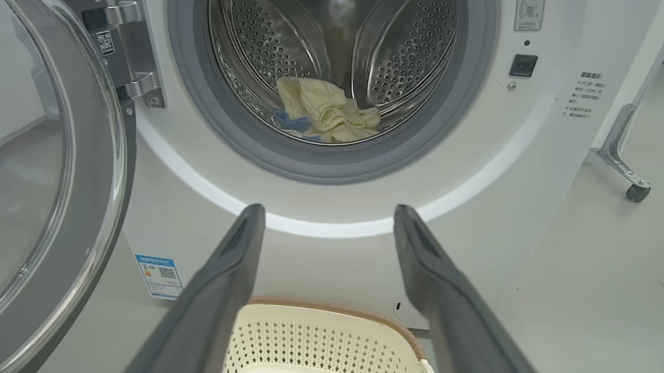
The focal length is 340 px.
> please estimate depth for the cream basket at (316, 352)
51.9 cm
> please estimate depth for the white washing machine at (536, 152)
35.8 cm
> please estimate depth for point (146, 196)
45.3 cm
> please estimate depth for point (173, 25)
32.5 cm
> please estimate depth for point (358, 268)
49.9 cm
